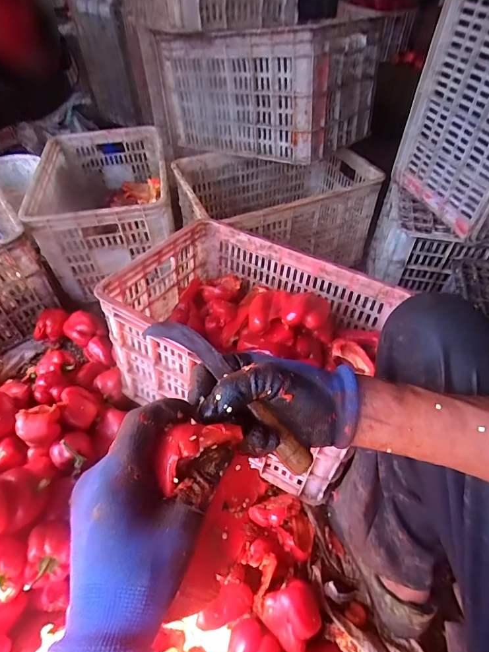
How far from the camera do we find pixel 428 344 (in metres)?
0.382

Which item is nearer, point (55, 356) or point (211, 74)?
point (55, 356)

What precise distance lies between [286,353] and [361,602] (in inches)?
17.28

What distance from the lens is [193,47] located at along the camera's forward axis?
3.205ft

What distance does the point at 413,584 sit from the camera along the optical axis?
0.526 meters

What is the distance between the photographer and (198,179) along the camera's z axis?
1162 millimetres

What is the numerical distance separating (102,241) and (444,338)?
0.856m

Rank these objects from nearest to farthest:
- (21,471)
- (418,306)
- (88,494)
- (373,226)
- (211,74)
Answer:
(88,494)
(418,306)
(21,471)
(211,74)
(373,226)

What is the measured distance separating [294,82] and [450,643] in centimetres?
103.0

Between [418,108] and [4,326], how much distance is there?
43.00 inches

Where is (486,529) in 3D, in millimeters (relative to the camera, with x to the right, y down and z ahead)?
(225, 189, 340)

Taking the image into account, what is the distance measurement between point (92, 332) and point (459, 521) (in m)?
0.868

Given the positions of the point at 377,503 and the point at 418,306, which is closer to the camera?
the point at 418,306

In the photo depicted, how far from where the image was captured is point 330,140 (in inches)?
37.33

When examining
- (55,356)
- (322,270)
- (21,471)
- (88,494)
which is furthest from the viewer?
(55,356)

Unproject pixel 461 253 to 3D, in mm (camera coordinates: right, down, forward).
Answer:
(501, -168, 854)

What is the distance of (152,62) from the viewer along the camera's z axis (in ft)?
4.967

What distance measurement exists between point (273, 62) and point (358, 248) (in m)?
0.562

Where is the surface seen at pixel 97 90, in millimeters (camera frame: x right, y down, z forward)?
(-785, -1265, 2034)

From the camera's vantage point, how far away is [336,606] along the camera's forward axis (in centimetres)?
59.3

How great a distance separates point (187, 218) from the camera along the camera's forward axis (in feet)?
3.713

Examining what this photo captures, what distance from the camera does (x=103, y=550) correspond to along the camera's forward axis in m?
0.216

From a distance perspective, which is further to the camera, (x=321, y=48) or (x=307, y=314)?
(x=321, y=48)
